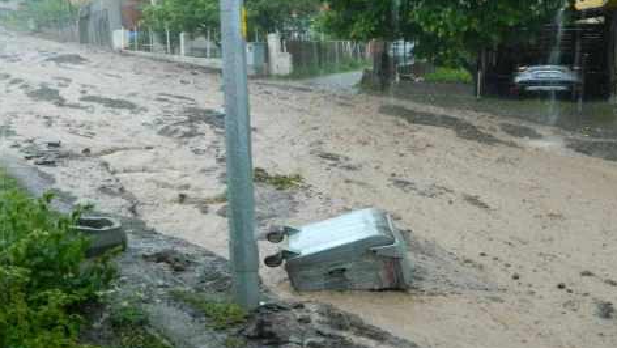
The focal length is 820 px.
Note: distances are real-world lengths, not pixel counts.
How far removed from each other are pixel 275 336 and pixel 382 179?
7.66 meters

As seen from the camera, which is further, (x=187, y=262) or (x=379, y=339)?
(x=187, y=262)

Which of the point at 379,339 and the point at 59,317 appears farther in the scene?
the point at 379,339

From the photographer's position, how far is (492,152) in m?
16.0

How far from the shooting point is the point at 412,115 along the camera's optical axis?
801 inches

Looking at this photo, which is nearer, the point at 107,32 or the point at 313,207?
the point at 313,207

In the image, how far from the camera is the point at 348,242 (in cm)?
799

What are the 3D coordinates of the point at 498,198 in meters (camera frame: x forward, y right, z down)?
(12.66, 2.96, 0.38)

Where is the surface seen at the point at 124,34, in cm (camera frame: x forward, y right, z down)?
(4197, -943, -715)

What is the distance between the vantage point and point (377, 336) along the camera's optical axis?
6.81 m

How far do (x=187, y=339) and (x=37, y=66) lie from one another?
25.6 m

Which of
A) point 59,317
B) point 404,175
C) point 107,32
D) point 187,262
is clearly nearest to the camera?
point 59,317

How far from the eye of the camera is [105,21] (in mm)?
46901

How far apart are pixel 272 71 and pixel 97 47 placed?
40.7 feet

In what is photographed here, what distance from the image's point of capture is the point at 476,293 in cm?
866

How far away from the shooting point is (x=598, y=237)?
35.8ft

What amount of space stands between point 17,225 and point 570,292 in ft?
19.0

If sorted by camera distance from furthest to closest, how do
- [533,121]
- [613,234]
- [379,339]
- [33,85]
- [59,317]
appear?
[33,85]
[533,121]
[613,234]
[379,339]
[59,317]

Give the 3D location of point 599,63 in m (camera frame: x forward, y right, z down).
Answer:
(24.48, 8.72, -3.31)

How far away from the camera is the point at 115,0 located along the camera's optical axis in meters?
45.2

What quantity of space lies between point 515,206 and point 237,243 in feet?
21.8

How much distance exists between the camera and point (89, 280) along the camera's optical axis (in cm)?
635

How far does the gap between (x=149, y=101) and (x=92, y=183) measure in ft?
29.5
